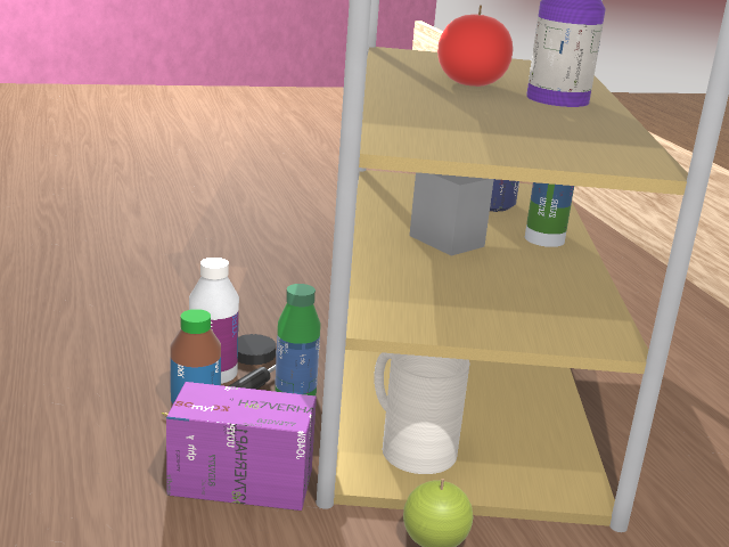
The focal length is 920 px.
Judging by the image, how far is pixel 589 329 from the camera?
0.834m

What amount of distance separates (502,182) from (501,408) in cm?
26.9

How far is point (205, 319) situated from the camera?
3.052ft

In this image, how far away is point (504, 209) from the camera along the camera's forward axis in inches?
43.68

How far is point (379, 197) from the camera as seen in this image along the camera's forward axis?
1.127 meters

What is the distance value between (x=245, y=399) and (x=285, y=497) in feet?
0.313

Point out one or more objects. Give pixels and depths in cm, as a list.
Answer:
- bottle [195,352]: 92.8 cm
- box [240,446]: 81.8 cm
- block [451,211]: 95.7 cm

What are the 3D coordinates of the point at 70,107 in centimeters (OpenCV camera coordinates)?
(-65.4, -36.8, 206.5)

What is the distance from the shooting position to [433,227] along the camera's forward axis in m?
0.984

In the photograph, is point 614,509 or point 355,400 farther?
point 355,400

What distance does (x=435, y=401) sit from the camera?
855mm

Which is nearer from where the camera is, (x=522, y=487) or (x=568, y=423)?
(x=522, y=487)

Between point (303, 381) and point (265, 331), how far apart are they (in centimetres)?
18.2

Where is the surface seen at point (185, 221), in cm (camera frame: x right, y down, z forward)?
(-28.6, -8.3, 148.1)

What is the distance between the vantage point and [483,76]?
0.957 meters

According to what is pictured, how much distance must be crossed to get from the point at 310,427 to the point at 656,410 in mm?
437

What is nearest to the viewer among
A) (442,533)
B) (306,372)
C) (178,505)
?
(442,533)

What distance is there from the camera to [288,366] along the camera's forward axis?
3.226 ft
